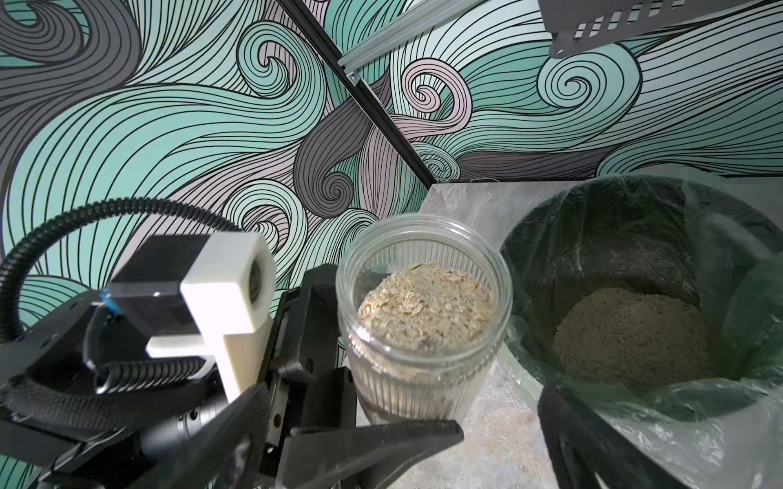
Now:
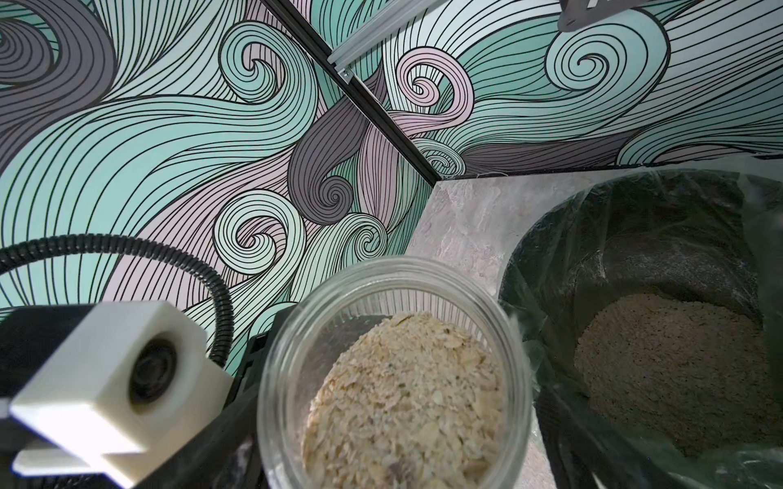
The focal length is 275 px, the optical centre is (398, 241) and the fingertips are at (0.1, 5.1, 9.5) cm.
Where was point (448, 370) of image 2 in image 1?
[453, 292]
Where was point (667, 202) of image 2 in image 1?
[631, 203]
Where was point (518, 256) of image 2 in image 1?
[508, 244]
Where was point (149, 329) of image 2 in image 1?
[255, 249]
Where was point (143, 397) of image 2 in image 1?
[252, 300]
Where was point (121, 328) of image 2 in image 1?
[238, 245]
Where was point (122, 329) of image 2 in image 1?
[239, 246]
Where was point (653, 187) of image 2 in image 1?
[620, 190]
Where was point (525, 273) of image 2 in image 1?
[514, 259]
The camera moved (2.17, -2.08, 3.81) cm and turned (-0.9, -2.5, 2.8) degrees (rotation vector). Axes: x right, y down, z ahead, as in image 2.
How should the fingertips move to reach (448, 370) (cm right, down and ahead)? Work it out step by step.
In image 1: (453, 292)
Lens distortion: small
With the camera's turn undone = (453, 292) rotated by (0.9, 2.5, -2.8) degrees = (468, 285)
Disparity in y = 285 - 370 = -85 px
Pixels from centre = 285 - 241 = 44 px
Depth = (focal length * move down - pixels from centre * move ahead) / disparity = (275 * (-2.08) - 44 * 3.81) / (-85) = (-572 - 167.64) / (-85) = -739.64 / (-85) = 8.7 cm
Right of the camera ~ 1.6 cm
Down from the camera ~ 3.8 cm
Offset = (right, down, depth) - fingertips = (1.6, 3.8, 8.7) - (0.1, 5.1, 9.5) = (1.5, -1.3, -0.8) cm
Would the fingertips close on that exact spot? maybe
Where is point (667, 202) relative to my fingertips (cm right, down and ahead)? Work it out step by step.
In image 1: (631, 203)
Lens distortion: small
With the camera's turn undone = (631, 203) rotated by (0.9, 2.5, -2.8) degrees = (651, 185)
Disparity in y = 185 - 202 = -17 px
Pixels from centre = 185 - 241 = -56 px
Depth = (focal length * move down - pixels from centre * move ahead) / disparity = (275 * (-2.08) - (-56) * 3.81) / (-17) = (-572 - (-213.36)) / (-17) = -358.64 / (-17) = 21.1 cm
Right of the camera ~ 20.7 cm
Down from the camera ~ -2.8 cm
Offset = (right, down, depth) - fingertips = (20.7, -2.8, 21.1) - (0.1, 5.1, 9.5) = (20.6, -7.9, 11.6) cm
Would the fingertips close on that exact spot? no
